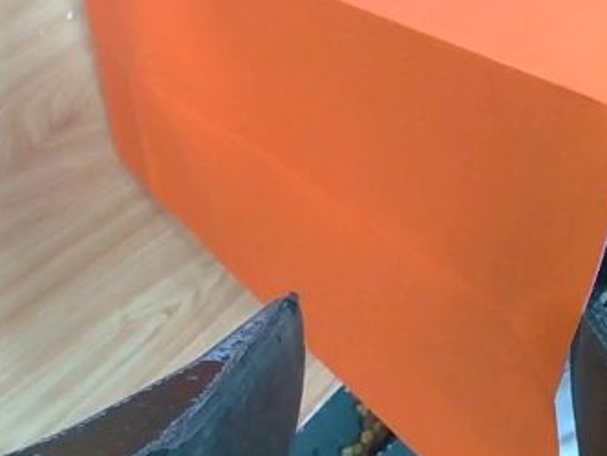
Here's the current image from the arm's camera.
Does the spot at (518,15) lie beyond 80 millimeters of the camera?
a. Yes
b. No
a.
how much behind the spot at (406,24) is the spot at (379,222)
No need to be exact.
28 millimeters
Camera-to-spot at (368,44) range?
a. 168 millimeters
b. 81 millimeters
c. 117 millimeters
a.
which is deeper the spot at (8,8) or the spot at (443,215)
a. the spot at (443,215)
b. the spot at (8,8)
b.
Estimate depth: the spot at (394,255).
a. 107 millimeters
b. 63 millimeters
c. 182 millimeters
c.
What's the 3D distance the spot at (518,15) to the spot at (379,222)?
a. 384 millimeters
b. 108 millimeters
c. 57 millimeters
d. 204 millimeters
c.
Estimate the real-world distance between the spot at (406,24) and the spot at (8,8).
a. 498 millimeters
b. 134 millimeters
c. 959 millimeters
d. 258 millimeters
d.
Please compute the straight-line distance between the spot at (443,215) and the spot at (368,44).
a. 40 millimeters
b. 21 millimeters
a.
